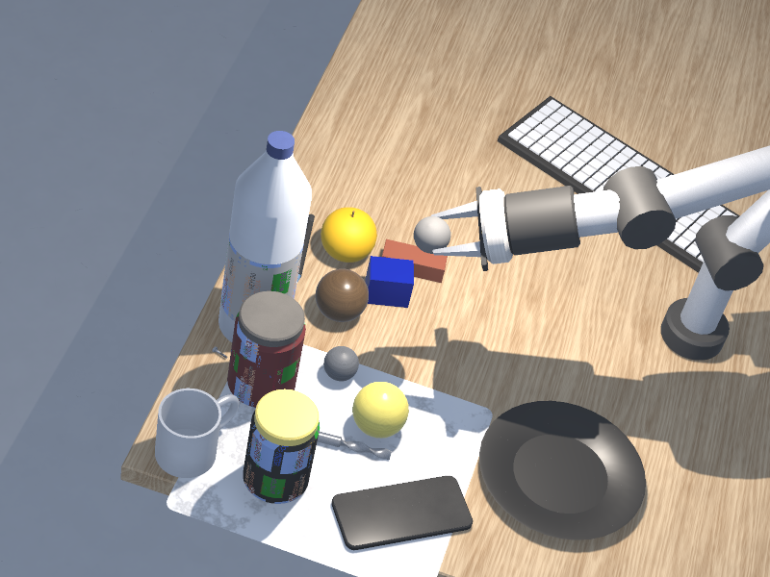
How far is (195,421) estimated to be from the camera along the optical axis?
6.260ft

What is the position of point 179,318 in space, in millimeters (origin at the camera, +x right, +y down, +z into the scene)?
(-388, 57, 3116)

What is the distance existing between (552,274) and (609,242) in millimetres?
110

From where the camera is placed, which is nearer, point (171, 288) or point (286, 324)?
point (286, 324)

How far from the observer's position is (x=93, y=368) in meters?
3.005

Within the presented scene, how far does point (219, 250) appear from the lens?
3249 mm

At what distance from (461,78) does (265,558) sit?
0.905 metres

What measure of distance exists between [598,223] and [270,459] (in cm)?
44.6

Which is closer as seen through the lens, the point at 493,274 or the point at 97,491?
the point at 493,274

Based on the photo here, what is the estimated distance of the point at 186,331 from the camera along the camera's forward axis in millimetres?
3098

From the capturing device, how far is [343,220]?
210.1cm

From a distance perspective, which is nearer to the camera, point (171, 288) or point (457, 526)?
point (457, 526)

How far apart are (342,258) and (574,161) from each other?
406 mm

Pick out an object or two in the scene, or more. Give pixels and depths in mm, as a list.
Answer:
- jar [266,346]: 1878 mm
- mug [191,431]: 1918 mm

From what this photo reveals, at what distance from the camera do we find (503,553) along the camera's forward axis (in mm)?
1877

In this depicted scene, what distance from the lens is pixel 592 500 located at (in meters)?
1.942

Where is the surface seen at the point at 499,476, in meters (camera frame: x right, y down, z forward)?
(0.134, 0.221, 1.935)

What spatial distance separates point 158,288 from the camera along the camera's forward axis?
3.159 meters
